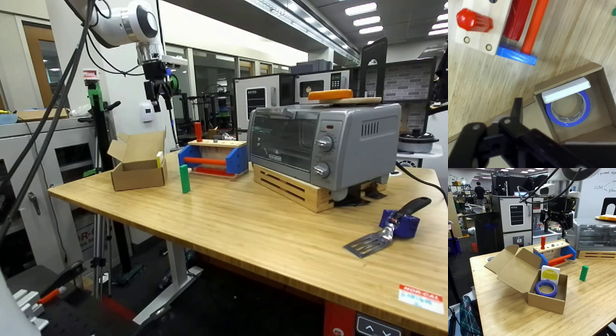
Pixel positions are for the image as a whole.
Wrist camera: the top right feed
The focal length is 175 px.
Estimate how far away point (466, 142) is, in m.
0.093
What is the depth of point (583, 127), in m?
0.447
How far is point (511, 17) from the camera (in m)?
0.380
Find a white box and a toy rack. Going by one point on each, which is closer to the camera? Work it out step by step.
White box: at (566, 90), depth ≈ 32.9 cm
Toy rack: at (499, 20), depth ≈ 27.8 cm
Depths: 27.8 < 32.9
Closer: toy rack
